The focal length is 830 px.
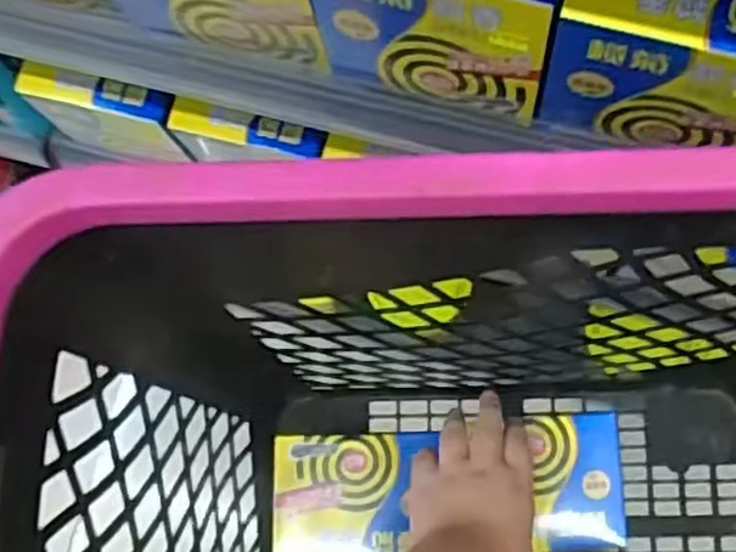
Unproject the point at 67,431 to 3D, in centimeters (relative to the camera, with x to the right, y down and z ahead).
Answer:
(-16.5, 8.6, 46.7)

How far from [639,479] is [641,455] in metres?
0.024

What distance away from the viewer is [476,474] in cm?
53.1

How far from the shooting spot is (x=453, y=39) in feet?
1.524

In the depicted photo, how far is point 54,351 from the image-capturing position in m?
0.453

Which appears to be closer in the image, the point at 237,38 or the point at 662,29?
the point at 662,29

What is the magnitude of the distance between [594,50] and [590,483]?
345 mm

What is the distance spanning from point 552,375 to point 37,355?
405 millimetres

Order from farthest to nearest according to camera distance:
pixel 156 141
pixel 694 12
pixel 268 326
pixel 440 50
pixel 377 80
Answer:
pixel 156 141 > pixel 268 326 > pixel 377 80 > pixel 440 50 > pixel 694 12

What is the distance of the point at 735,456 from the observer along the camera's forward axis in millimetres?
728

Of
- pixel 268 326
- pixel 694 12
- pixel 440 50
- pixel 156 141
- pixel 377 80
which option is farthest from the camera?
pixel 156 141

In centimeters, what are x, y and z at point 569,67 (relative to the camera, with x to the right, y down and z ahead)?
(10.9, -11.2, 45.0)

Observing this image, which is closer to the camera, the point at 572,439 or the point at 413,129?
the point at 413,129

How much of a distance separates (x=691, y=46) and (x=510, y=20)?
91 mm

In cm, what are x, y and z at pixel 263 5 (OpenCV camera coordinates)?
(-5.8, -15.3, 49.4)

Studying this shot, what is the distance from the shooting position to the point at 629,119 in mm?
492

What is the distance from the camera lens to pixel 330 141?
711mm

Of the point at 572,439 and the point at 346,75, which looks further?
the point at 572,439

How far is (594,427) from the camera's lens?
24.79 inches

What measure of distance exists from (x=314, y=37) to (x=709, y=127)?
0.237 metres

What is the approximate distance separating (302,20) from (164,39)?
4.80 inches

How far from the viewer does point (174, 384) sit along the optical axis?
0.686 meters

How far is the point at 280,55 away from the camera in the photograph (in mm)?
552
